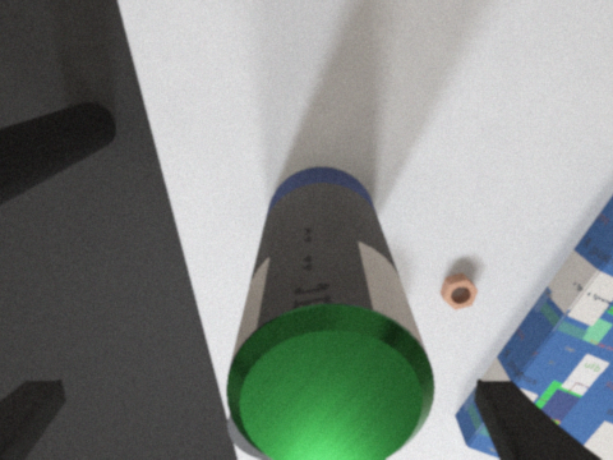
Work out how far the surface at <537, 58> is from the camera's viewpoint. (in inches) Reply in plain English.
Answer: The surface at <537, 58> has a depth from the camera of 8 inches.
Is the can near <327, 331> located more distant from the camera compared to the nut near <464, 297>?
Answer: Nope
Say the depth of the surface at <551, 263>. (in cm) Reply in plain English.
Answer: The distance between the lens and the surface at <551, 263> is 25 centimetres.
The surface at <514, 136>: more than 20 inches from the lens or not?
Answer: Nope
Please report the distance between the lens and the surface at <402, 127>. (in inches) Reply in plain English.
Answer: In camera coordinates, the surface at <402, 127> has a depth of 9 inches.
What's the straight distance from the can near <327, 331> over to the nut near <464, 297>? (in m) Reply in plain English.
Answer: The Euclidean distance from the can near <327, 331> to the nut near <464, 297> measures 0.17 metres.
